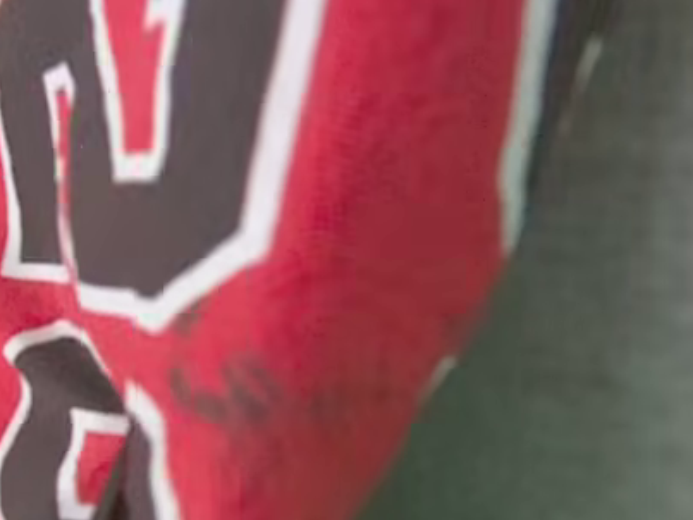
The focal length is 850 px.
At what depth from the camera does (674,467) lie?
0.282ft

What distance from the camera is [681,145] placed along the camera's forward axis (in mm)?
85

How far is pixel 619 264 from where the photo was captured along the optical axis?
89 millimetres

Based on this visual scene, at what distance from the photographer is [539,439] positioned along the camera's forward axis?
0.096m

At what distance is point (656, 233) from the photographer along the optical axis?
0.087 m

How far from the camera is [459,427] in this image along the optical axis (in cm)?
10.3

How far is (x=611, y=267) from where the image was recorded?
0.089 metres

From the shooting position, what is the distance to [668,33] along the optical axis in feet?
0.280
